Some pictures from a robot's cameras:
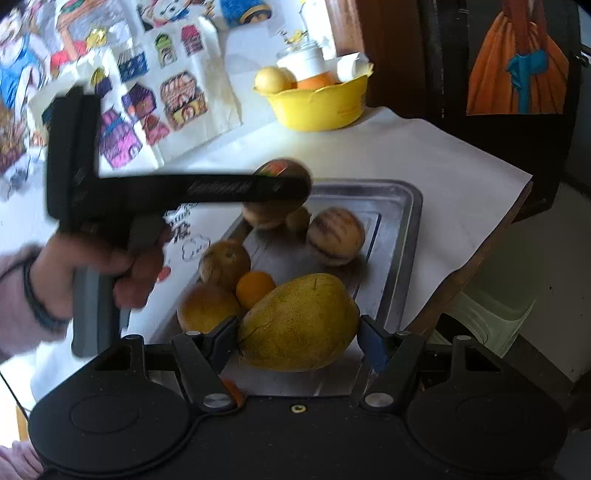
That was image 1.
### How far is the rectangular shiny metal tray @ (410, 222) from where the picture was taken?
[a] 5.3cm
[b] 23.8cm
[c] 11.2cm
[b] 23.8cm

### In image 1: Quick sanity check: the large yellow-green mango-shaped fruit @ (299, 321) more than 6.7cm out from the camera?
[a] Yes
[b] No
[a] Yes

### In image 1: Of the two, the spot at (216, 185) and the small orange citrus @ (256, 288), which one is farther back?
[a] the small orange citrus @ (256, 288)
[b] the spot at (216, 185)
[a] the small orange citrus @ (256, 288)

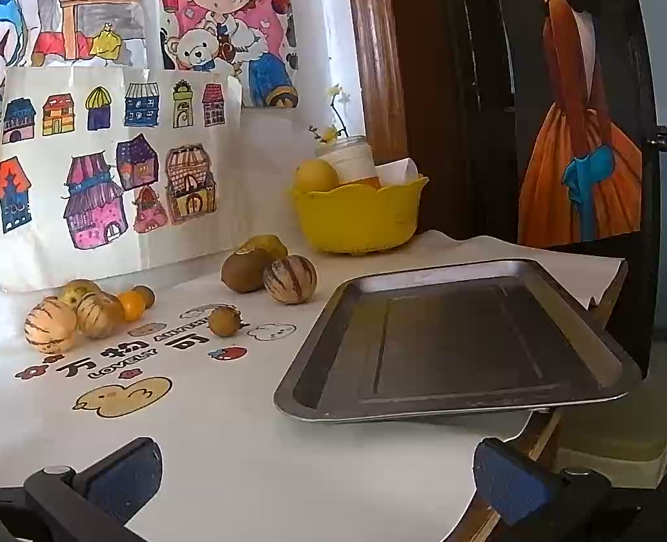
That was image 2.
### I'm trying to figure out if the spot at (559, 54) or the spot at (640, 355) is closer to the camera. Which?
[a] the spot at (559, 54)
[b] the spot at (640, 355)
[a] the spot at (559, 54)

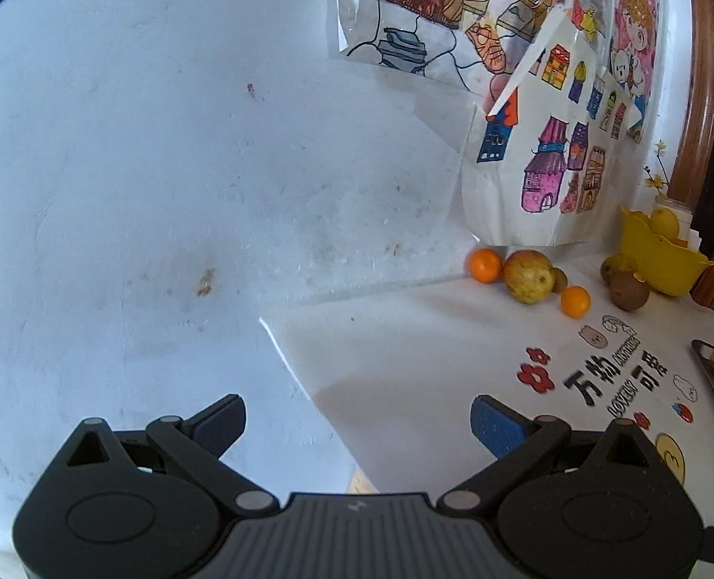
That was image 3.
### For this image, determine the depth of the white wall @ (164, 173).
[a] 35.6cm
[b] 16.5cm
[b] 16.5cm

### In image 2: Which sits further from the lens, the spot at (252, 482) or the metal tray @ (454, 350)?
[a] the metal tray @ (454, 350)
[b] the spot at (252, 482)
[a] the metal tray @ (454, 350)

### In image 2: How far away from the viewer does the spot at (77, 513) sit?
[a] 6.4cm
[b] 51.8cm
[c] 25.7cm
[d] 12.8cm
[a] 6.4cm

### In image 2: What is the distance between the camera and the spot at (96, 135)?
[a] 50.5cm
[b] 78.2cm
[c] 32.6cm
[a] 50.5cm

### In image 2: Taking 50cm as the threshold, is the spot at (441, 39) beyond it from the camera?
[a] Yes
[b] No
[a] Yes

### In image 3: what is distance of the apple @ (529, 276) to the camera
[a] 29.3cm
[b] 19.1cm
[a] 29.3cm

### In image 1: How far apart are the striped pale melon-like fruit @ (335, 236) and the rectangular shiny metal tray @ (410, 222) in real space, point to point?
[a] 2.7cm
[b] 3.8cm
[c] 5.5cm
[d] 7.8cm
[d] 7.8cm

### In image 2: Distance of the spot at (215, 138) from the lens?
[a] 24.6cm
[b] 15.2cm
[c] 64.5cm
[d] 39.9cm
[c] 64.5cm

